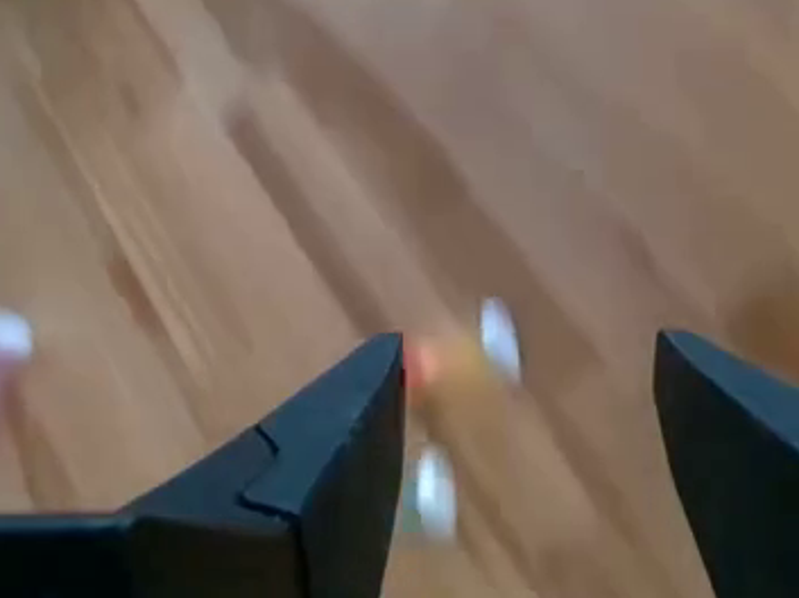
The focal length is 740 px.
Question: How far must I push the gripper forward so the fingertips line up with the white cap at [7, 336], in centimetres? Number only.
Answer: 27.4

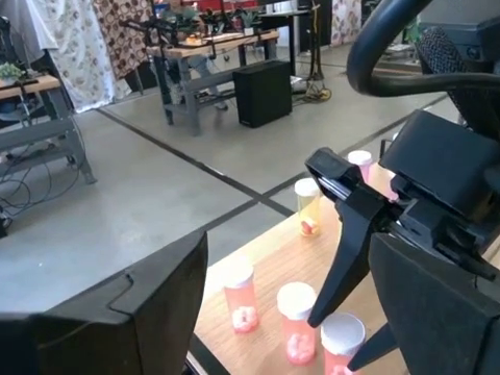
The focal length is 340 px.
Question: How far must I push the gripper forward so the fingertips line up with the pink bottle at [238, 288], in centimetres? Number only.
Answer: 11.5

